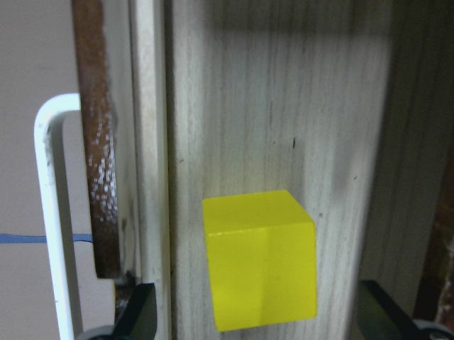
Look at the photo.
<question>My camera shows the white bar handle; should I move up or down in this frame to point straight at it?</question>
<answer>up</answer>
<question>Looking at this photo, what's the depth of the white bar handle? A rough figure will do.</question>
<answer>14 centimeters</answer>
<question>how far left or right do the fingers have to go to be in line with the white bar handle
A rough figure will do.</question>
<answer>left by 9 centimeters</answer>
